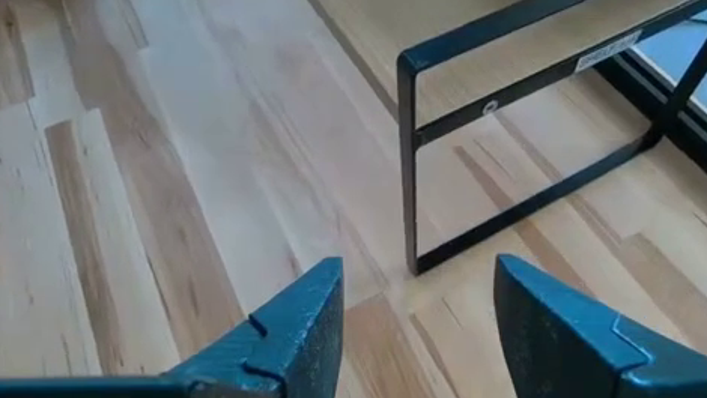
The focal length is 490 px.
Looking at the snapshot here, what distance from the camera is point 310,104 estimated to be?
1.265ft

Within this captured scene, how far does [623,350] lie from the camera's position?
6.3cm

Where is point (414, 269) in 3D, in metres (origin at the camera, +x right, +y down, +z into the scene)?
(0.039, 0.044, 0.305)

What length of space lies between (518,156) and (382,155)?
0.098 meters

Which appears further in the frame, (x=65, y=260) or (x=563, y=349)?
(x=65, y=260)

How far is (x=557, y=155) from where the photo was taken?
0.343 meters

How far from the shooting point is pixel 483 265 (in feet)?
1.011

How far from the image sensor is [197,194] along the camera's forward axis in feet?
1.158

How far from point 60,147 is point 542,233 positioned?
1.190ft

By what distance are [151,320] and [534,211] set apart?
0.846 ft

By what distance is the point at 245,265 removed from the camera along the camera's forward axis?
32.3cm

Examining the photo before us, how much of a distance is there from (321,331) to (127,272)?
29.1cm

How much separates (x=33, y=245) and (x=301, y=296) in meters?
0.336

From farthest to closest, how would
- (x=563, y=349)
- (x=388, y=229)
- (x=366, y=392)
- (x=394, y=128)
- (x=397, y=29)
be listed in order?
1. (x=394, y=128)
2. (x=388, y=229)
3. (x=366, y=392)
4. (x=397, y=29)
5. (x=563, y=349)

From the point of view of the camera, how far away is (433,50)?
16.3 cm

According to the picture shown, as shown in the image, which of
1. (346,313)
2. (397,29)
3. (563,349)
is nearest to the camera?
(563,349)

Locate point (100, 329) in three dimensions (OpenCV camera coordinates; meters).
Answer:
(-0.158, 0.081, 0.310)

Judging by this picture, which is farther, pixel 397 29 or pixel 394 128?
pixel 394 128

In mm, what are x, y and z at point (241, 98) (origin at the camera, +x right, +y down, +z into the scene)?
(-90, -81, 395)

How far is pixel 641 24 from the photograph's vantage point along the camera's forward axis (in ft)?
0.655

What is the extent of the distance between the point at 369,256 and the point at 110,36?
12.58 inches

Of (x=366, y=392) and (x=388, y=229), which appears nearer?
(x=366, y=392)

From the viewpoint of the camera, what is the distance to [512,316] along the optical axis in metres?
0.091
